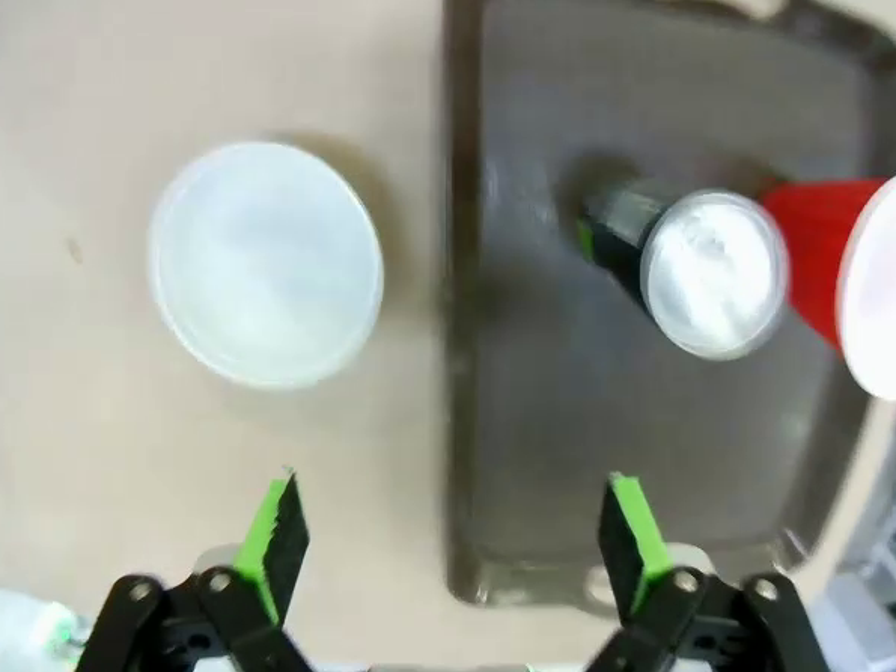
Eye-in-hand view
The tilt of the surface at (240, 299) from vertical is 87°.
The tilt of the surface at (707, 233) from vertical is 89°.
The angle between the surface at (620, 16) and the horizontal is 0°.
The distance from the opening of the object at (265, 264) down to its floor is 4cm.
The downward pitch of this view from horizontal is 69°.
